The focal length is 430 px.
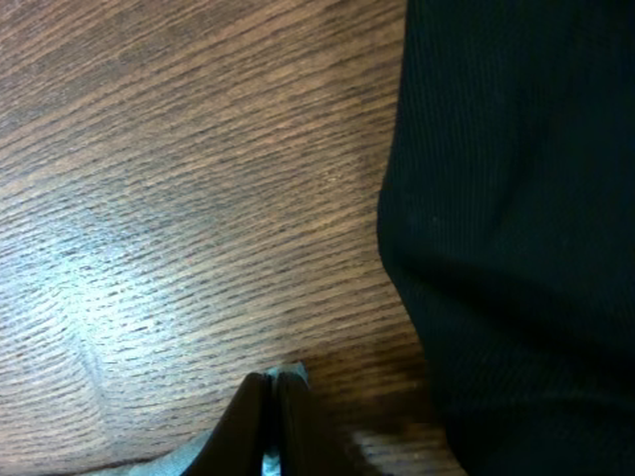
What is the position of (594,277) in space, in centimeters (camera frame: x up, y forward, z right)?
(-0.7, 8.4, 5.1)

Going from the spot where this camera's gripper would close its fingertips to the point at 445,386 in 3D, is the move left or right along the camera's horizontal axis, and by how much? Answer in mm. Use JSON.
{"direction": "right", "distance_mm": 34}

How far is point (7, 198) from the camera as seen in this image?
0.113 meters

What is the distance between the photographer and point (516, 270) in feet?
0.281

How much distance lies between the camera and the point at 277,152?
97mm

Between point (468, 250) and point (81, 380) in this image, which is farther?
point (81, 380)

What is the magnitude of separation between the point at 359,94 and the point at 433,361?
0.185 feet

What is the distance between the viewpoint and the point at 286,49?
9.5 centimetres

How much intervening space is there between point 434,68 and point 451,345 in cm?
5.0

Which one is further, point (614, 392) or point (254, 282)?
point (254, 282)

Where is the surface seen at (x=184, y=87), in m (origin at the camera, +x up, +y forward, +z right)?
(0.036, 0.101, -0.032)

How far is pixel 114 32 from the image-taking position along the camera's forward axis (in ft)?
0.339

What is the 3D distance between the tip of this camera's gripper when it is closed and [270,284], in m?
0.024

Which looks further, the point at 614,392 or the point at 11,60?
the point at 11,60

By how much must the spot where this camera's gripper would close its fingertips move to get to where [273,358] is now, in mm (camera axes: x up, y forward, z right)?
(6, 5, 0)

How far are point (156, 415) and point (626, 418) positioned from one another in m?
0.099

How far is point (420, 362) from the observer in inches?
3.68

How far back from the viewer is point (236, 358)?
0.333 ft

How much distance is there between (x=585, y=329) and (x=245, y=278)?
68 millimetres

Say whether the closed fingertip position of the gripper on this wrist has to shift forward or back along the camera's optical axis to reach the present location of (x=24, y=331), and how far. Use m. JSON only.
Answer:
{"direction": "forward", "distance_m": 0.020}

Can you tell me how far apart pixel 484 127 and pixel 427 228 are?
21 mm

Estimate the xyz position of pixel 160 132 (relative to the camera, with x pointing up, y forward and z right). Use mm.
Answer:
(26, 102, -39)

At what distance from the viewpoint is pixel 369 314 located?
9.5 centimetres

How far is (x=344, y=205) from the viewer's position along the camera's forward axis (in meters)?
0.095
